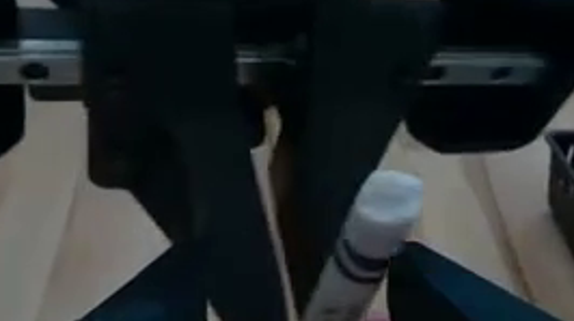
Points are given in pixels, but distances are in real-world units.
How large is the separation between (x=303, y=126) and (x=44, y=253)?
1.041 feet

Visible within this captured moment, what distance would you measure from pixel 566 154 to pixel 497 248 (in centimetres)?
7.9

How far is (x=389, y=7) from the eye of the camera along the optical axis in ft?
0.519

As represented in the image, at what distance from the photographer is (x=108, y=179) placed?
175mm

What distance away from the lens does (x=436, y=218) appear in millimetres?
474

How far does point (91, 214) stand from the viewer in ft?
1.491

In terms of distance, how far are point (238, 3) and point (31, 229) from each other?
320 millimetres

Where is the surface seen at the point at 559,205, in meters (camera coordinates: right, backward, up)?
(0.172, -0.461, -0.029)

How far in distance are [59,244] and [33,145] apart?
109mm

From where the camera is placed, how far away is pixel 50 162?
491 mm

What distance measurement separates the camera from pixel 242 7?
0.168 metres

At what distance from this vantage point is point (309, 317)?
0.119 metres

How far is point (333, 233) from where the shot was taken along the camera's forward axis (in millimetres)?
140

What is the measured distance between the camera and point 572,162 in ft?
1.565

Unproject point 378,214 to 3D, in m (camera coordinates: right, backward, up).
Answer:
(0.012, -0.093, -0.007)

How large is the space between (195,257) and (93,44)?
2.49 inches

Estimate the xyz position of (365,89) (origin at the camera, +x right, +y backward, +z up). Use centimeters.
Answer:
(1.7, -15.6, 1.6)
